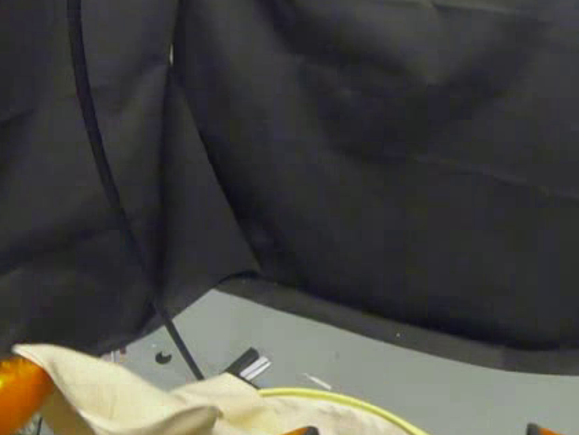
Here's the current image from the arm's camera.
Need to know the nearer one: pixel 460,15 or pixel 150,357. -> pixel 460,15
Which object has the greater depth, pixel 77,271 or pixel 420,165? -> pixel 77,271
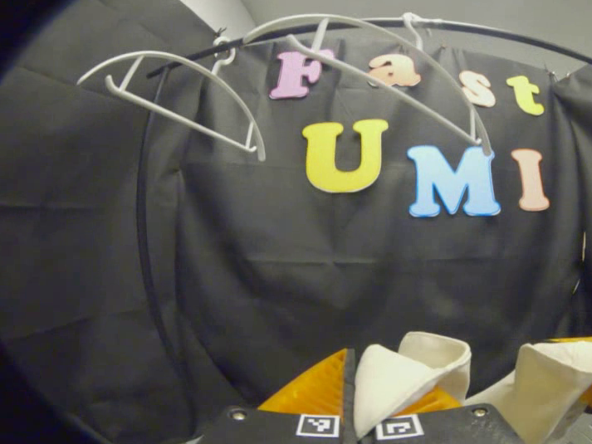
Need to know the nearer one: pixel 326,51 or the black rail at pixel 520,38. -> black rail at pixel 520,38
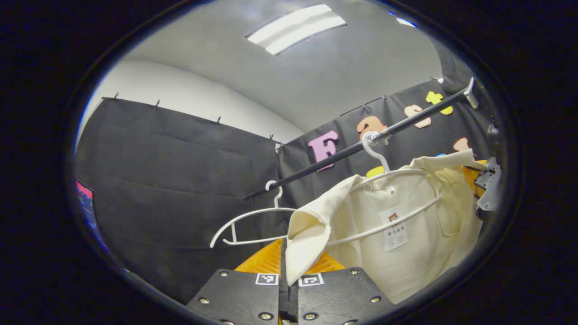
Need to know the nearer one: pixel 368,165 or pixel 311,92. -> pixel 368,165
